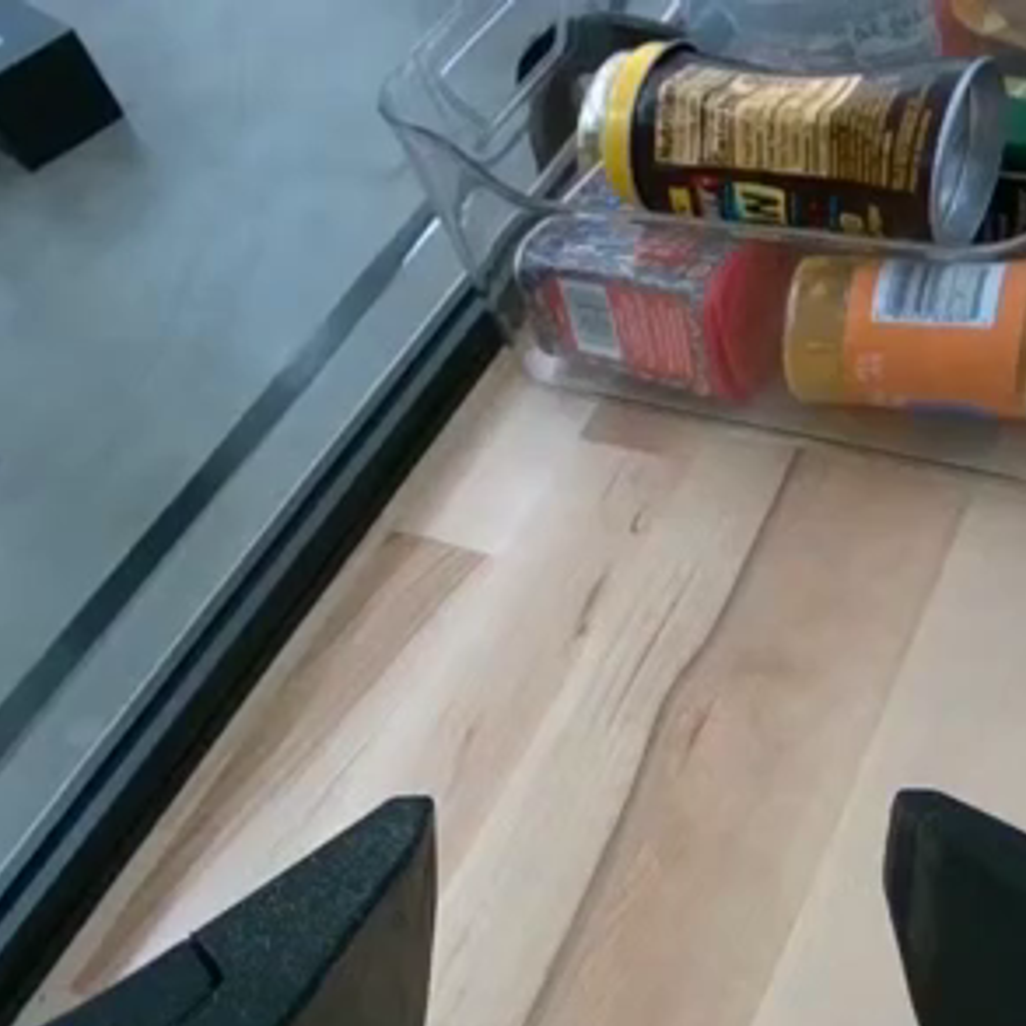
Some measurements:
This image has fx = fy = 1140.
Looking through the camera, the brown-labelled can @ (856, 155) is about 0.302m away.
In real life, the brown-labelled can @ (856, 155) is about 0.123m long.
